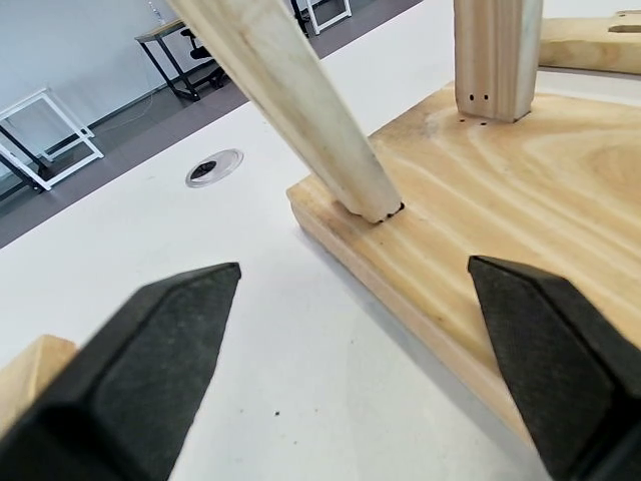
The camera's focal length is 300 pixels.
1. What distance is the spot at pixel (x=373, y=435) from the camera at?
0.117 m
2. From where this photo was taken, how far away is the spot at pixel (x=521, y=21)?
0.143 m
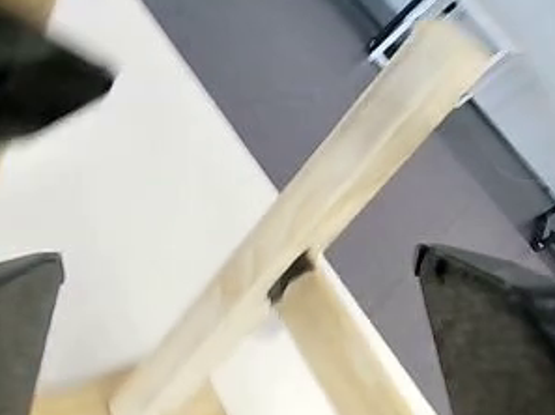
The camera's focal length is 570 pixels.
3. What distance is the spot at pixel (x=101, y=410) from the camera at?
0.271 m
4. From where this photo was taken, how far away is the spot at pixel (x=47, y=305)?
0.096 m
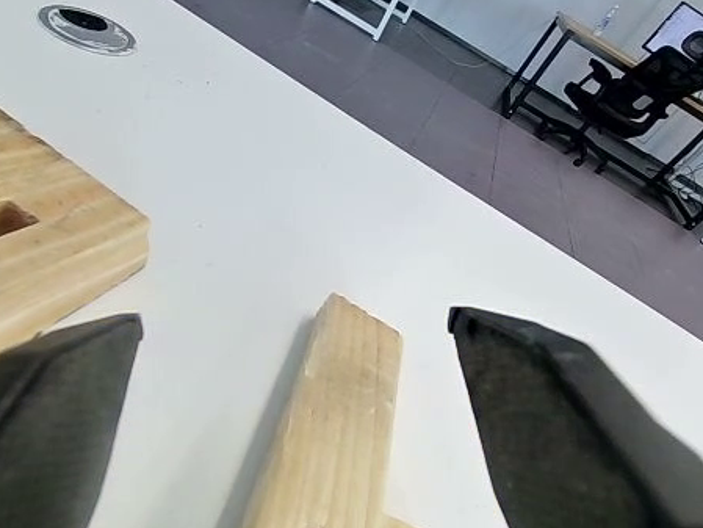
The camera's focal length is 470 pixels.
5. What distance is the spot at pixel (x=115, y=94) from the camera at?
0.258 m
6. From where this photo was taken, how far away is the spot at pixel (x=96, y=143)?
0.225 m
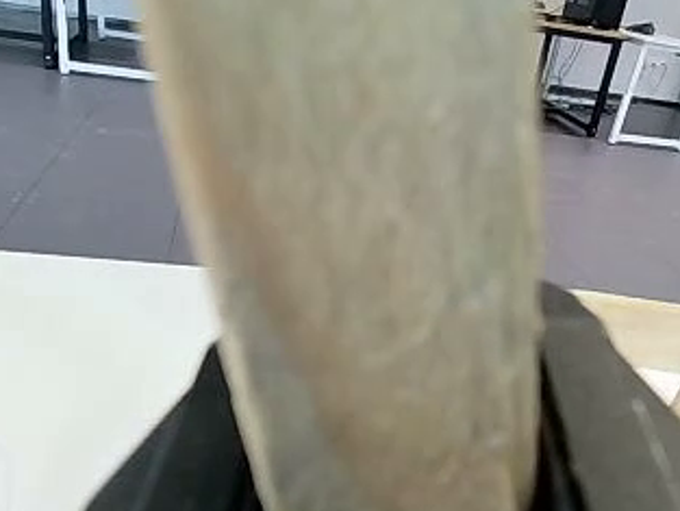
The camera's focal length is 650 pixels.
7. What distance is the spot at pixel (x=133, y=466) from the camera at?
0.060 m
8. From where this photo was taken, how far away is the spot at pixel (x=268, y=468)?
0.057 m
